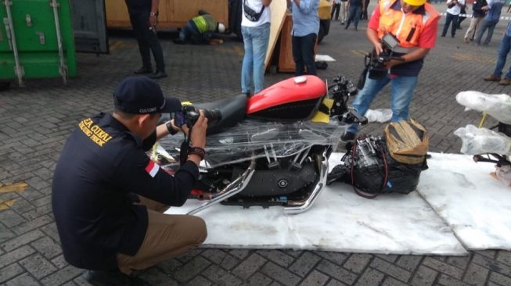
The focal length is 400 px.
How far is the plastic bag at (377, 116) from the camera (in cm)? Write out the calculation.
Opposite edges: (364, 115), (392, 115)
Physical size ≈ 37.6 cm
Apparent size = 392 − 364 = 28 px
Depth = focal length × physical size ÷ apparent size = 400 × 37.6 ÷ 28 = 537.1 cm
